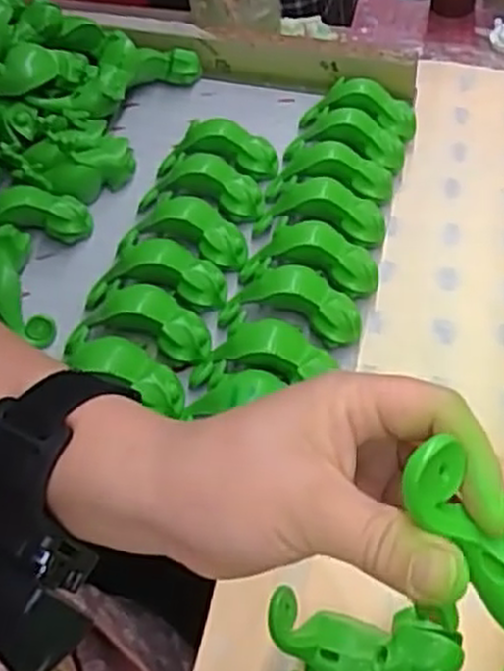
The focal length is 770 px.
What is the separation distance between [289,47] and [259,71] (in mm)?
41

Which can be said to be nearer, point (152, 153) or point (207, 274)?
point (207, 274)

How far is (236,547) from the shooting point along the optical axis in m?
0.25

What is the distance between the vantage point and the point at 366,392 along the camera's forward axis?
0.25 meters

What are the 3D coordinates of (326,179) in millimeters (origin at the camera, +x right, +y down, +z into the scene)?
(56, -120, 570)

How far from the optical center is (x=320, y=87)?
678mm

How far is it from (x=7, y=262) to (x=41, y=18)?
228 mm

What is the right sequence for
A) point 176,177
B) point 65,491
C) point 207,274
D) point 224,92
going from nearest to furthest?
point 65,491, point 207,274, point 176,177, point 224,92

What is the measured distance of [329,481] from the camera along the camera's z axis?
242 millimetres

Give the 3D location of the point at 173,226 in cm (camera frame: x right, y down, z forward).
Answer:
(-5.8, -8.2, 56.0)

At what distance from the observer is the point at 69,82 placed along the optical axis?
24.54 inches

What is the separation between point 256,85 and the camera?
69.9 centimetres

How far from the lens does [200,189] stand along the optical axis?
1.920ft

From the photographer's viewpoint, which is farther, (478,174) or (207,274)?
(478,174)

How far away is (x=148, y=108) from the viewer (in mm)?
688

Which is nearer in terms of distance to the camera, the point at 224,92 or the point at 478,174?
the point at 478,174

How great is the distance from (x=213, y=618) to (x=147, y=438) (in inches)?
7.98

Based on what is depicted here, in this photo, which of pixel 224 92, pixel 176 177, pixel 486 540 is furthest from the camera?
pixel 224 92

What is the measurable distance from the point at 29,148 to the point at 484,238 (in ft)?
1.20

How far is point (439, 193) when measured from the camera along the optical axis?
60.6cm

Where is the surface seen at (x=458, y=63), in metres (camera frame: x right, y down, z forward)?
(0.200, -0.264, 0.700)

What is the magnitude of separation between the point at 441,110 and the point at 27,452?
52.4 centimetres

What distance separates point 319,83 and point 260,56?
6.0 cm
